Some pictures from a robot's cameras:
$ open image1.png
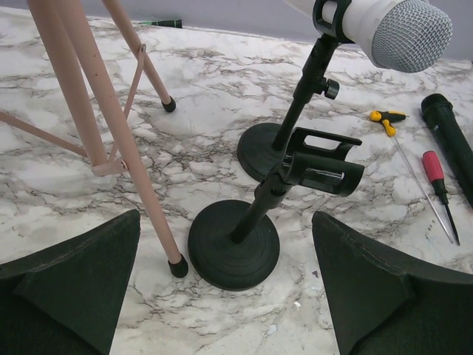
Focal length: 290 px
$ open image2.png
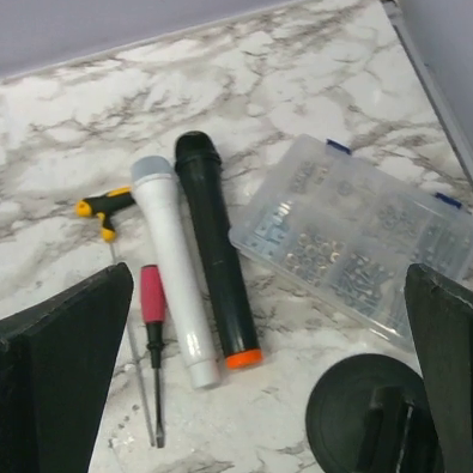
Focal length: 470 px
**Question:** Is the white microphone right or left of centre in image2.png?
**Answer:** Left.

